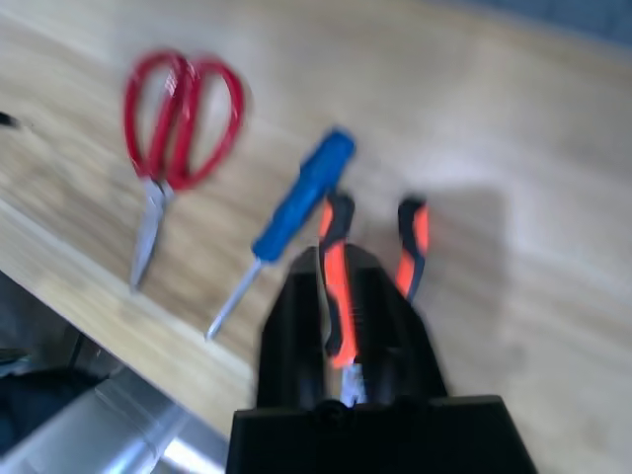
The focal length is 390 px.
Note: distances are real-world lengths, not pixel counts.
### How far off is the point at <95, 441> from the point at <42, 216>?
185 millimetres

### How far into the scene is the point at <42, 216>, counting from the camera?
292 millimetres

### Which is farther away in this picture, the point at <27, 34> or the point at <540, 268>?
the point at <27, 34>

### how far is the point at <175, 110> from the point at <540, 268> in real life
234 millimetres

